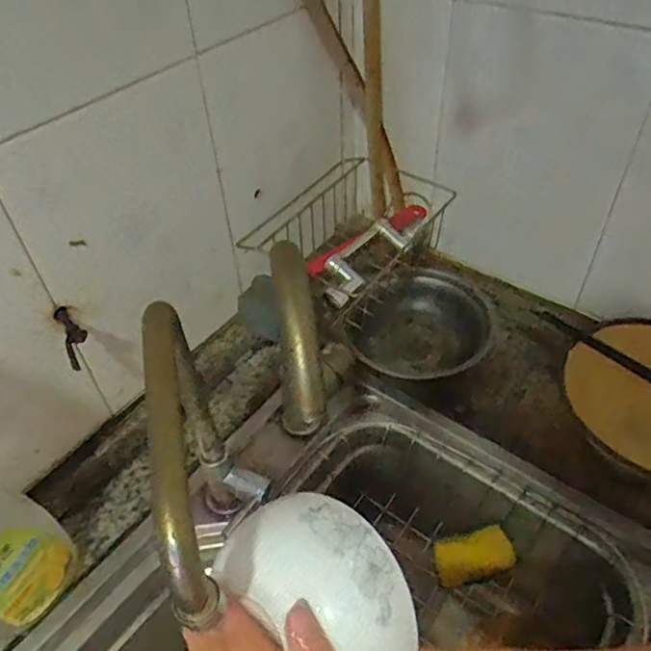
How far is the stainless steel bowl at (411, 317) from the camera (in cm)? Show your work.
Opposite edges: (347, 322), (493, 322)
Real size ≈ 18.5 cm
Size in the image = 493 − 347 = 146 px
Focal length ≈ 570 px
Distance = focal length × real size / size in the image = 570 × 18.5 / 146 = 72.2 cm
